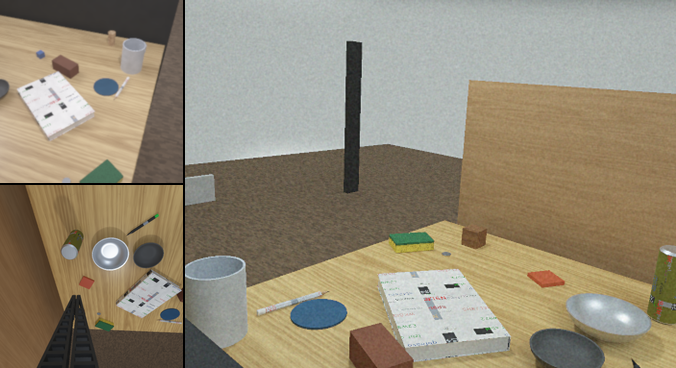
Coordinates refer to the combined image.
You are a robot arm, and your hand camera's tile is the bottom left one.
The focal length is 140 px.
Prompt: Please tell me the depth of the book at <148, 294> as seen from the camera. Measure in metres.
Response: 0.629 m

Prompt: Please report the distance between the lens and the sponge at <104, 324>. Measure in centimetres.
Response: 80.1 cm

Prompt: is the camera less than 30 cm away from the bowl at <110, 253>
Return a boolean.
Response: False

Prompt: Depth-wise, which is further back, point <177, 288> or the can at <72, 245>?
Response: Point <177, 288>

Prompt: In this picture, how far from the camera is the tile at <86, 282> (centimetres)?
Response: 64.4 cm

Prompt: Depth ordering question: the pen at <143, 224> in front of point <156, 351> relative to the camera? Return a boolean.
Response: True

